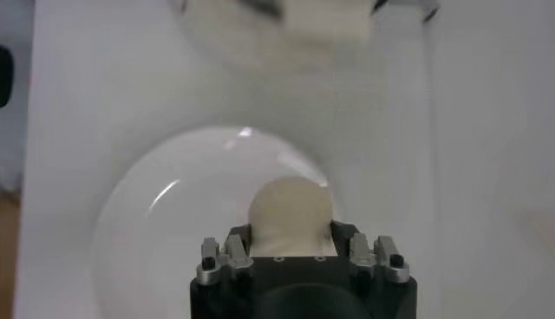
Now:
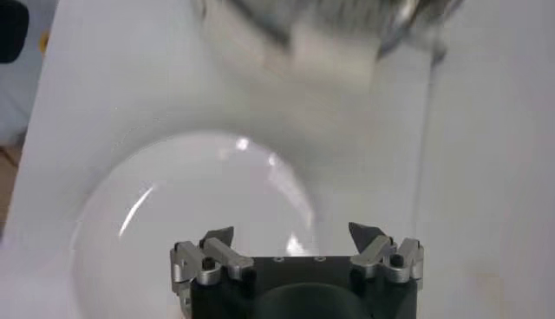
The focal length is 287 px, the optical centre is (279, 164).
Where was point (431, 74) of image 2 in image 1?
[424, 31]
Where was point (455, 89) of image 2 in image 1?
[452, 43]
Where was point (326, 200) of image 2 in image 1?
[342, 176]
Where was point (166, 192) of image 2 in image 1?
[179, 193]
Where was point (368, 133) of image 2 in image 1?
[372, 102]
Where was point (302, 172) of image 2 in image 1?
[312, 151]
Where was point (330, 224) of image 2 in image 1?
[351, 199]
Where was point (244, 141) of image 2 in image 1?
[248, 129]
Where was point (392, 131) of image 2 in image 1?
[396, 95]
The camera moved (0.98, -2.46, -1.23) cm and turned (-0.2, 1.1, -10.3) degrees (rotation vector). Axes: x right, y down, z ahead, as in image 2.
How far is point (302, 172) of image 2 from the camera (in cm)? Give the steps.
Same point in image 1: (312, 151)
Lens distortion: small
Without the rotation = (312, 151) rotated by (0.2, -1.1, 10.3) degrees = (308, 156)
Shift in y = 156 - 172 = -16 px
Pixels from centre = 156 - 164 = -8 px
Depth = (focal length * move down - pixels from centre * move ahead) / shift = (287 * (-2.46) - (-8) * (-1.23)) / (-16) = (-706.02 - 9.84) / (-16) = -715.86 / (-16) = 44.7 cm
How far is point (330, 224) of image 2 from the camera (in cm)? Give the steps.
Same point in image 1: (351, 199)
Lens distortion: small
Without the rotation = (351, 199) rotated by (0.2, -1.1, 10.3) degrees = (338, 210)
Shift in y = 210 - 224 = -14 px
Pixels from centre = 210 - 164 = 46 px
Depth = (focal length * move down - pixels from centre * move ahead) / shift = (287 * (-2.46) - 46 * (-1.23)) / (-14) = (-706.02 - (-56.58)) / (-14) = -649.44 / (-14) = 46.4 cm
